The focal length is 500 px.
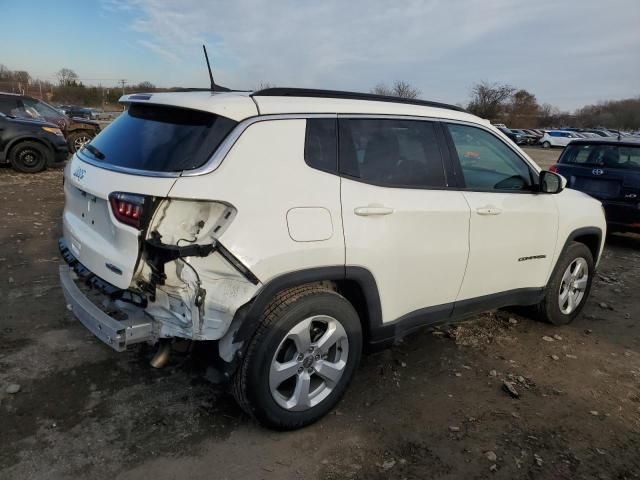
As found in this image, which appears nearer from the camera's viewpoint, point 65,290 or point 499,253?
point 65,290

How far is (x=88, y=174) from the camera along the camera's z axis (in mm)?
2891

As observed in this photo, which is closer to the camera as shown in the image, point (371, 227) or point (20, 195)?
point (371, 227)

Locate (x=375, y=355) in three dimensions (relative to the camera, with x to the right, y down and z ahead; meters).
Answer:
(0.43, 0.89, 3.87)

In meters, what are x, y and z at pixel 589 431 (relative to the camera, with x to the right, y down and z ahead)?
(1.63, 1.16, 3.04)

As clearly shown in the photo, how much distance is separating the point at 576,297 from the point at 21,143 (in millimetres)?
11687

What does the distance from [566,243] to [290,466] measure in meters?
3.04

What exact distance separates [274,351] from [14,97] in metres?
12.6

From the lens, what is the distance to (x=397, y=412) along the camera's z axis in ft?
10.3

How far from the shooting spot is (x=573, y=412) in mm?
3238

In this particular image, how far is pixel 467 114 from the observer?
12.2ft

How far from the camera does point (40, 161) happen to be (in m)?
11.7

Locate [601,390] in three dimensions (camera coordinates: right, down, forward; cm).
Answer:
(198, 106, 353)

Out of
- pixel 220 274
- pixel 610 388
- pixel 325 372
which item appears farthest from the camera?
pixel 610 388

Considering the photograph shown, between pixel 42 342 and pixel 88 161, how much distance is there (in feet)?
5.18

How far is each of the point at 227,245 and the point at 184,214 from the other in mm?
280

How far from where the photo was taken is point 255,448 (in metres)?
2.76

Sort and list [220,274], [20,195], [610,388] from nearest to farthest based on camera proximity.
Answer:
1. [220,274]
2. [610,388]
3. [20,195]

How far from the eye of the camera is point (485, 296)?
3.74m

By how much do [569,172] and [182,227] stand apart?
7190mm

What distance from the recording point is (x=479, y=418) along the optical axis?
123 inches

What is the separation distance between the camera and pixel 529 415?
318cm
